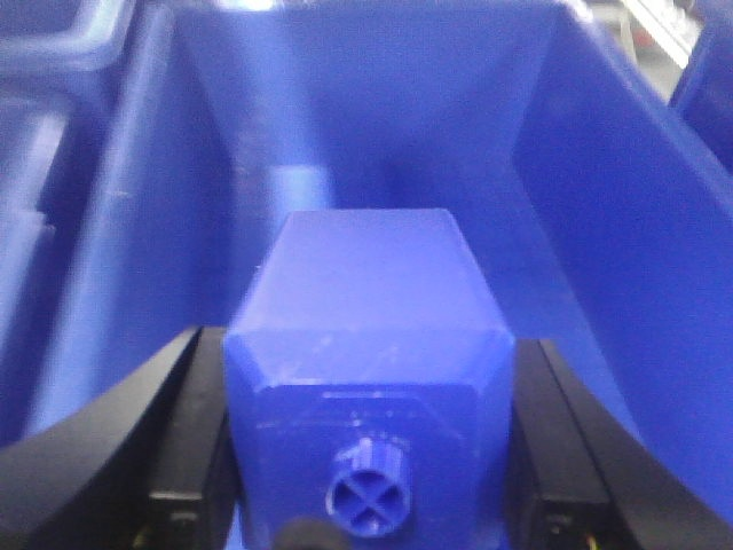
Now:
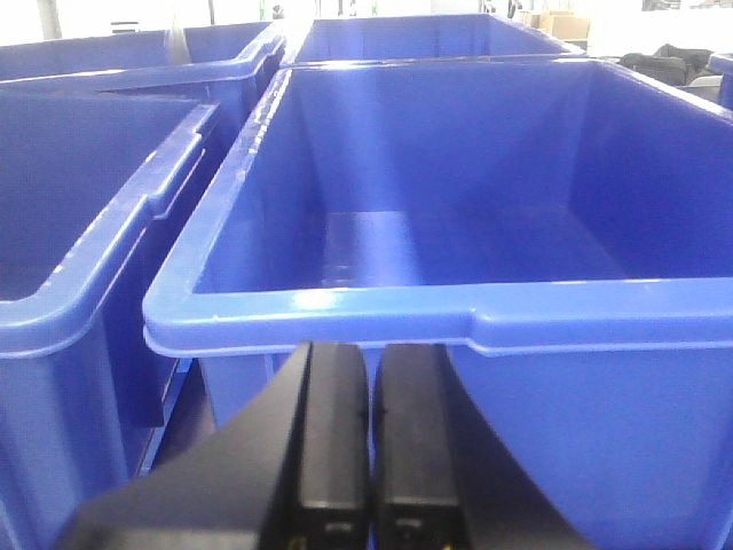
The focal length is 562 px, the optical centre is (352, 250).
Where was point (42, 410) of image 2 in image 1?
out of view
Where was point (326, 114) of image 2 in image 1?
[224, 59]
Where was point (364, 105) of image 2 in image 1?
[273, 50]
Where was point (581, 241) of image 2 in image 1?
[518, 220]
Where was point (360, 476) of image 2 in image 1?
on the gripper
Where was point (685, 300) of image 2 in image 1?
out of view
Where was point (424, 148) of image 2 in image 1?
[349, 99]
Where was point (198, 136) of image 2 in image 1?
[41, 216]
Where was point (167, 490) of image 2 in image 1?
on the gripper
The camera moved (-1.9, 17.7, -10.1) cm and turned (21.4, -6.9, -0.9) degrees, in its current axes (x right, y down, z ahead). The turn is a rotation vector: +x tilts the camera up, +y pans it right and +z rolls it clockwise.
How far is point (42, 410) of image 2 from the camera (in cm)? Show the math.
In image 1: out of view, so can't triangulate
Depth by eye: about 22.7 cm
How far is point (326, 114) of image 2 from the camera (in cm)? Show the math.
In image 1: (224, 59)
Lens distortion: small
Corrected for the turn = (224, 59) rotated by (-21.4, 6.9, 0.9) degrees = (300, 276)
Shift in y = 276 - 114 = 162 px
Pixels from centre = 276 - 250 = 26 px
Depth = (focal length * move down - pixels from centre * move ahead) / shift = (562 * 17.7 - 26 * (-10.1)) / 162 = (9947.4 - (-262.6)) / 162 = 10210 / 162 = 63.0 cm
